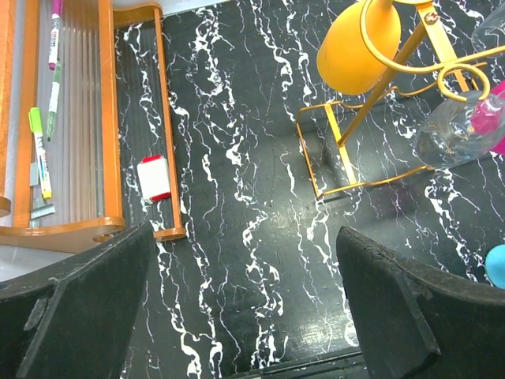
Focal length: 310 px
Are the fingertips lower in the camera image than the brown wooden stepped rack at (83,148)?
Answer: Yes.
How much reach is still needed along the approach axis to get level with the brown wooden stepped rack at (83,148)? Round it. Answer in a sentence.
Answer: Depth-wise, along the approach, the brown wooden stepped rack at (83,148) lies in front of the fingers by 0.24 m.
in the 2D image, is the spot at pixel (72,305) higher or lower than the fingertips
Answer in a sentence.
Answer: In the 2D image, the spot at pixel (72,305) appears lower than the fingertips.
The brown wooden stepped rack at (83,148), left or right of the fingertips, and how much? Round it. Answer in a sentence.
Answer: Compared with the fingertips, the brown wooden stepped rack at (83,148) sits off to the side by 0.23 m left.
